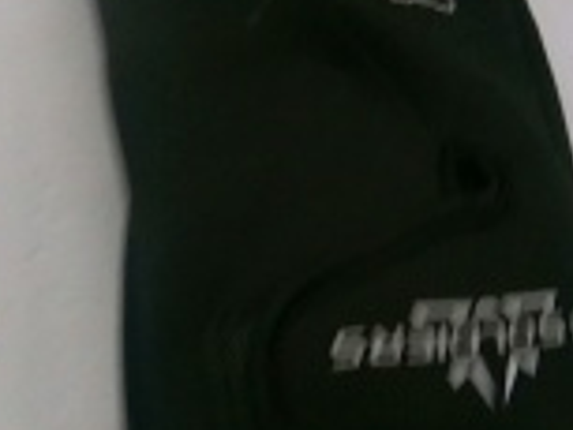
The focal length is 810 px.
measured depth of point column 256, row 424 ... 124 mm
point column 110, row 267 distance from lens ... 161 mm
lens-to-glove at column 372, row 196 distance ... 139 mm
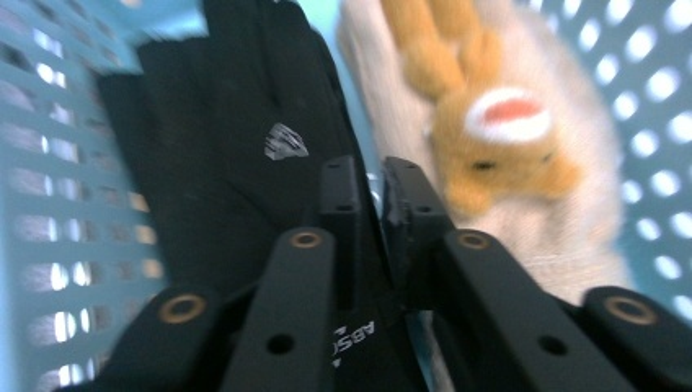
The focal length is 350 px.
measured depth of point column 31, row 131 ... 117 mm
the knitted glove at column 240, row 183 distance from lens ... 132 mm
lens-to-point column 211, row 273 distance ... 130 mm
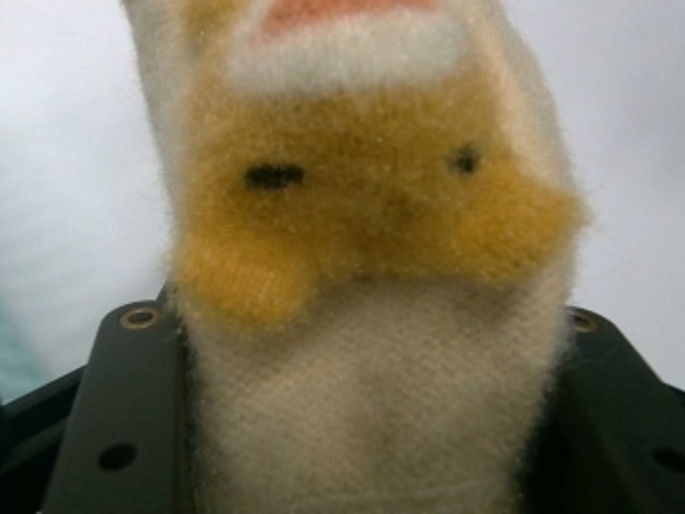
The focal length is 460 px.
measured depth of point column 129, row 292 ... 213 mm
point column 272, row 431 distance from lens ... 63 mm
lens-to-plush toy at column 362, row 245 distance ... 59 mm
